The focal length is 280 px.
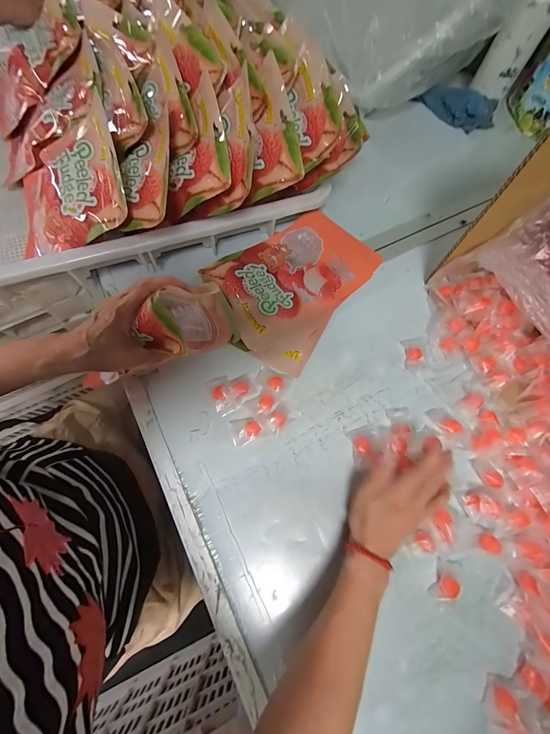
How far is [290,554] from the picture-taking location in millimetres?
347

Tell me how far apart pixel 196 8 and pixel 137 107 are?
0.664 ft

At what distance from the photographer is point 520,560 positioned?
34.0 cm

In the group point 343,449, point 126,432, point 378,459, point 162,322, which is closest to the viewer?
point 162,322

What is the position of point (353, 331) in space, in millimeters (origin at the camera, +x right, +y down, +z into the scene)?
(122, -55, 438)

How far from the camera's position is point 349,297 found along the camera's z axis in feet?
1.472

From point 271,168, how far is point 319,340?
0.790 ft

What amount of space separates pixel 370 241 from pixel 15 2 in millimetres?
950

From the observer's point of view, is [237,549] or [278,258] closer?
[237,549]

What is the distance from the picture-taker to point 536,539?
1.129 ft

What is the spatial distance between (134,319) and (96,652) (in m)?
0.277

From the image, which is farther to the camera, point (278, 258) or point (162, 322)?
point (278, 258)

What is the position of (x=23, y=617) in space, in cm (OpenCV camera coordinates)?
(-16.8, 16.7, 18.7)

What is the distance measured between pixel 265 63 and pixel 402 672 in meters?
0.747

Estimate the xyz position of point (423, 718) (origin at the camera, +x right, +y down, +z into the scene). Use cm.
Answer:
(16.1, 38.0, 30.4)

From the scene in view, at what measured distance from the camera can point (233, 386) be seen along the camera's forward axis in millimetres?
392

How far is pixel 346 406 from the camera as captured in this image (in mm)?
404

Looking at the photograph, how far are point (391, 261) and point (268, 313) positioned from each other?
239mm

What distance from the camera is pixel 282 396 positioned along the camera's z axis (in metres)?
0.400

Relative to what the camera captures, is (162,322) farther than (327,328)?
No

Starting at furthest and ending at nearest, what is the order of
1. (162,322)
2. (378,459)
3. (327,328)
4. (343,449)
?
(327,328) > (343,449) > (378,459) > (162,322)

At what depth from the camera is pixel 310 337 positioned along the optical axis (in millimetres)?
427

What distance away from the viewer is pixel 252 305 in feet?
1.381
